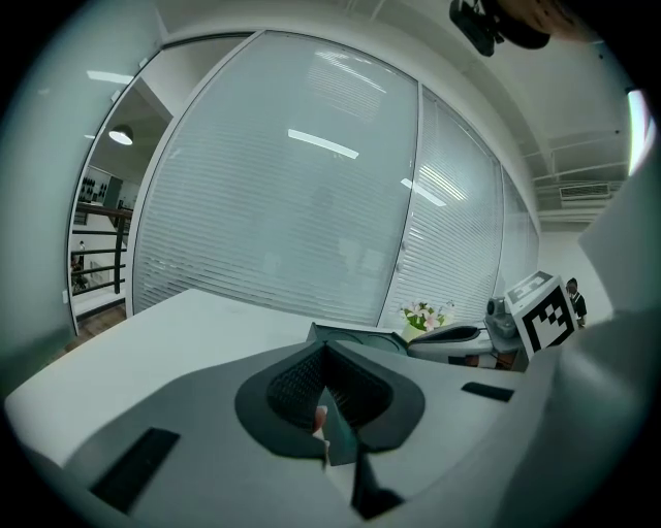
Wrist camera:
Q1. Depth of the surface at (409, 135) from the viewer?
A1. 61.4 centimeters

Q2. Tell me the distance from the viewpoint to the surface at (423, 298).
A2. 72.1 centimeters

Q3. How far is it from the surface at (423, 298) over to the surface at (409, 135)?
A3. 85.2 centimeters

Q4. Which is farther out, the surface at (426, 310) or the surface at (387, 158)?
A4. The surface at (387, 158)

